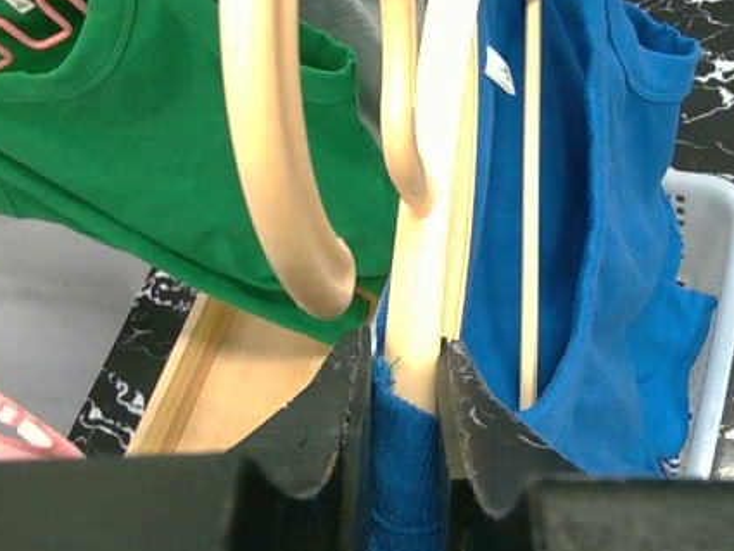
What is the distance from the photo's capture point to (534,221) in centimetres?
22.3

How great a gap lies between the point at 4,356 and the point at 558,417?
679 millimetres

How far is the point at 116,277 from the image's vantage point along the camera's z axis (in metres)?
0.826

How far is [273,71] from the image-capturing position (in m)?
0.092

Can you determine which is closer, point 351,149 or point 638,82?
point 638,82

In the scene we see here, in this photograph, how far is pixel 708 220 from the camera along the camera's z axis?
1.588ft

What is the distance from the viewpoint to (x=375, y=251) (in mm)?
558

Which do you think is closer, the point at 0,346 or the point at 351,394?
the point at 351,394

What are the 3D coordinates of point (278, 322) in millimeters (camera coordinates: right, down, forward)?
(-80, 43, 628)

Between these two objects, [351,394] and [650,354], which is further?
[650,354]

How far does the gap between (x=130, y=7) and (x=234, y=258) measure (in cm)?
23.8

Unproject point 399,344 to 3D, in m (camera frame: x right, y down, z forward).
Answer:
(0.007, 0.014, 0.135)

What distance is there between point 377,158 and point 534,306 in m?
0.320

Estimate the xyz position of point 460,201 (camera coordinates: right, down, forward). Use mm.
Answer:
(22, -17, 157)

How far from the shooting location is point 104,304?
32.23 inches

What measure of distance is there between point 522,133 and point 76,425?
2.399ft

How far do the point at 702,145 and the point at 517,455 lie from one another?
0.618 m

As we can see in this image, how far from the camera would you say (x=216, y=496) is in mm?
39

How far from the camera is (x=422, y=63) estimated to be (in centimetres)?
15.2

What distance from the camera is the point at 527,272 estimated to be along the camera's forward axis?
0.220 metres

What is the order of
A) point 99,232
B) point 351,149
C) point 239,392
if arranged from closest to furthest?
point 351,149 → point 99,232 → point 239,392

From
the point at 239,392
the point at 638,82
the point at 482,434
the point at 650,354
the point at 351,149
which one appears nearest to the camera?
the point at 482,434

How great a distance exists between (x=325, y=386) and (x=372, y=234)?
0.437m
